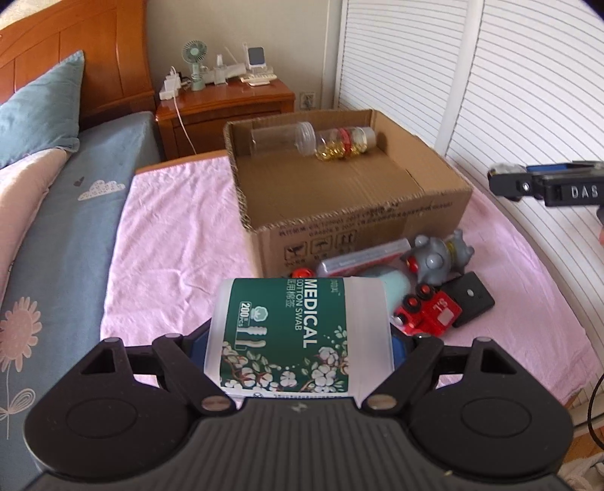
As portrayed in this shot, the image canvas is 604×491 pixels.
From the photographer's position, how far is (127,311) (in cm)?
24.9

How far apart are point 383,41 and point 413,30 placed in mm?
180

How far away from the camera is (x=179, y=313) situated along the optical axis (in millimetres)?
252

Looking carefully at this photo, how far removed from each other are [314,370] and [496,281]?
29.9 centimetres

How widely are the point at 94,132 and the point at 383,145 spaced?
37.88 inches

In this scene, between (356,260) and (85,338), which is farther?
(85,338)

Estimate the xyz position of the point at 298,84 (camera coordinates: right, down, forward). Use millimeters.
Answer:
(0, -823, 1198)

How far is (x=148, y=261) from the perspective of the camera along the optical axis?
29.2cm

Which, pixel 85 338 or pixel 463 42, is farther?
pixel 463 42

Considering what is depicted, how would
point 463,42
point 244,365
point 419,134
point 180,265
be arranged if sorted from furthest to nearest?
point 419,134 > point 463,42 > point 180,265 > point 244,365

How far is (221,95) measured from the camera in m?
0.836

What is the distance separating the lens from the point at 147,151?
2.309 feet

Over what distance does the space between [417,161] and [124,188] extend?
58.9cm

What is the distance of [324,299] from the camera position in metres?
0.119

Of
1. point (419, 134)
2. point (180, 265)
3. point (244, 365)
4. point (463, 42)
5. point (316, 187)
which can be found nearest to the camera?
point (244, 365)

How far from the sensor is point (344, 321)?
11.3cm

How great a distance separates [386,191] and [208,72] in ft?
3.129

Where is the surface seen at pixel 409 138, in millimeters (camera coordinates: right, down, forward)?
(158, -164, 357)

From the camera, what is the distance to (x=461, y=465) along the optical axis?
3.5 cm

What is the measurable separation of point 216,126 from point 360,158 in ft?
2.100

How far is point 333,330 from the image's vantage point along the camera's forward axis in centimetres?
11.0

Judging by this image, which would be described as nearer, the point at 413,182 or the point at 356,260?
the point at 356,260

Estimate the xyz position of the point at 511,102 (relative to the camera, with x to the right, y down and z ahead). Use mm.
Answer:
(464, -329, 413)
